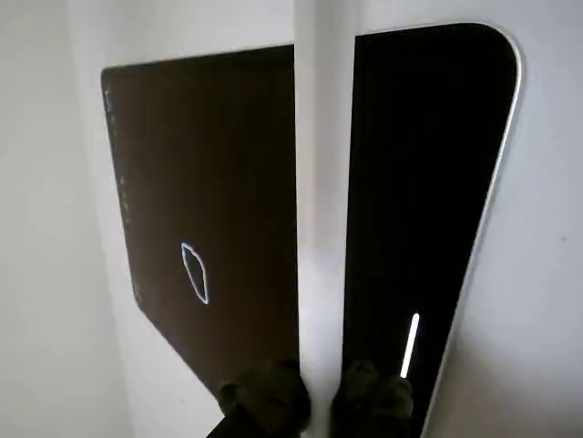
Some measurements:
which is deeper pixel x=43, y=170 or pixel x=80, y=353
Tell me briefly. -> It's pixel x=80, y=353.
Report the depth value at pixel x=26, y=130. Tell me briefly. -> It's 33.2 cm away.
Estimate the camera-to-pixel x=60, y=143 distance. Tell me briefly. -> It's 34.8 cm away.
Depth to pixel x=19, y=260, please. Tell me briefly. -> I'd estimate 35.9 cm.
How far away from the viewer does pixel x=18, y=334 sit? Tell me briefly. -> Roughly 37.8 cm from the viewpoint.
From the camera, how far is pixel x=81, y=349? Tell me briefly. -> Depth: 41.8 cm.
